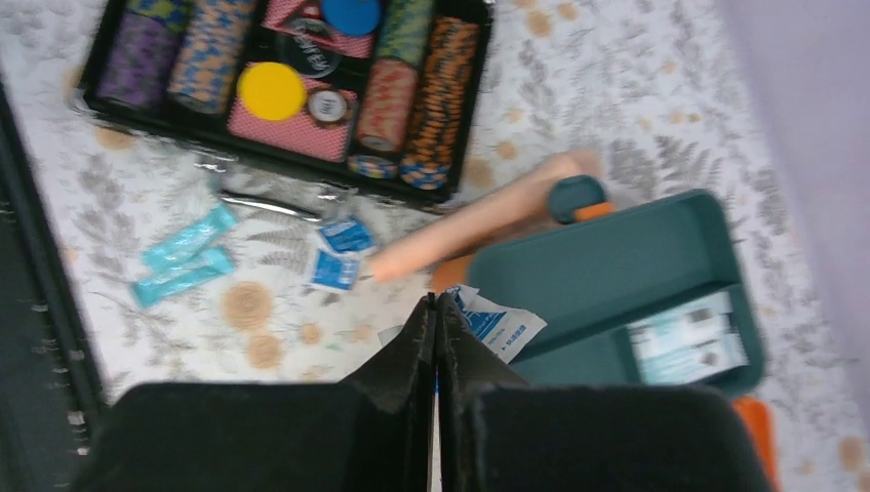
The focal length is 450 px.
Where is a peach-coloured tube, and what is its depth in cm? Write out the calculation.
Pixel: (515, 202)
Opposite edges: (376, 277), (596, 156)
Size in pixels = √((596 - 376)² + (277 - 156)²) = 251 px
Real size ≈ 23.1 cm
Distance = focal length × real size / size in pixels = 450 × 23.1 / 251 = 41.4 cm
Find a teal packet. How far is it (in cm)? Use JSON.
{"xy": [209, 265], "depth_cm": 36.3}
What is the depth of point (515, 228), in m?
0.43
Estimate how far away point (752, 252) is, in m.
0.50
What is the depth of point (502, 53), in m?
0.45
